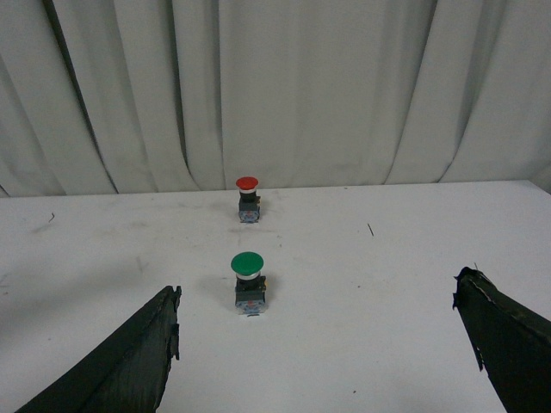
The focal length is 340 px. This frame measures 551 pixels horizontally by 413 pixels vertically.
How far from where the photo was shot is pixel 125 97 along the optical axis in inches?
23.46

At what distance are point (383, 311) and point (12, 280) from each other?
52.8 centimetres

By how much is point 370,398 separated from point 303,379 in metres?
0.068

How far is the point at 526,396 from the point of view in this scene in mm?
77

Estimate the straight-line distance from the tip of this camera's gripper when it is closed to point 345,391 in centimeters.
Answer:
29.6

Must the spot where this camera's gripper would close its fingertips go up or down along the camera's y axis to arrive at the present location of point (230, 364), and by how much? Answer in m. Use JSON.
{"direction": "down", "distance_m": 0.145}

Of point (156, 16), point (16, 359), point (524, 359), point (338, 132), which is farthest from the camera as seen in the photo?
point (338, 132)

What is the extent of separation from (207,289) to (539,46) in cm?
65.3

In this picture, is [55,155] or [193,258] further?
[55,155]

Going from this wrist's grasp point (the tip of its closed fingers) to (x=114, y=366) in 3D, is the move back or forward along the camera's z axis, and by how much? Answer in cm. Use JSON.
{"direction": "back", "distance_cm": 3.2}

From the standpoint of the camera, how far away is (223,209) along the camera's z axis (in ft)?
2.150

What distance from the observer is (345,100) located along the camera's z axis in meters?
0.605

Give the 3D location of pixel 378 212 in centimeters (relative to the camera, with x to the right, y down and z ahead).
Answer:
(18.8, 0.2, 63.3)

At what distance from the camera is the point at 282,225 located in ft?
1.972

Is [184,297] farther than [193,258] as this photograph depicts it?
No

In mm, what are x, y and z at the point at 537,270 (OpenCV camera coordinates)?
(378, 87, 491)

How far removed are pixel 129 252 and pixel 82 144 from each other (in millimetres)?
251

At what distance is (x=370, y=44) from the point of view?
0.553 metres

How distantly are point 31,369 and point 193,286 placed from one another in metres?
0.199

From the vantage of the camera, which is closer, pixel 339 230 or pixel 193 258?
pixel 193 258

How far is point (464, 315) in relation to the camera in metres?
0.098

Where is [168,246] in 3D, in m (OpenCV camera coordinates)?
(-0.176, 0.058, 0.559)

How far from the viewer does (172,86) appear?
0.583 metres

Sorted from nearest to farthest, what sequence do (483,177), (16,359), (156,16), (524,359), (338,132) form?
(524,359) < (16,359) < (156,16) < (338,132) < (483,177)

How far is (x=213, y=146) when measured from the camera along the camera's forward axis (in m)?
0.652

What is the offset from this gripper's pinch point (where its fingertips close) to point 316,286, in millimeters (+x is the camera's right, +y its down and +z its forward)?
(47, 81, 372)

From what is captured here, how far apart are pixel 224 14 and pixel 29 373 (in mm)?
532
